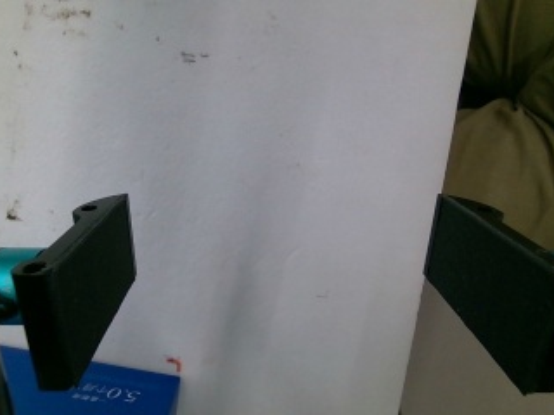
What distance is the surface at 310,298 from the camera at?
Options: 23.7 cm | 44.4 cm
23.7 cm
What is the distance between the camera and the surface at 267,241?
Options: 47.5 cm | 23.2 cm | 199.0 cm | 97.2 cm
23.2 cm
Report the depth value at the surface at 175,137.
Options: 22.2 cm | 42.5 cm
22.2 cm
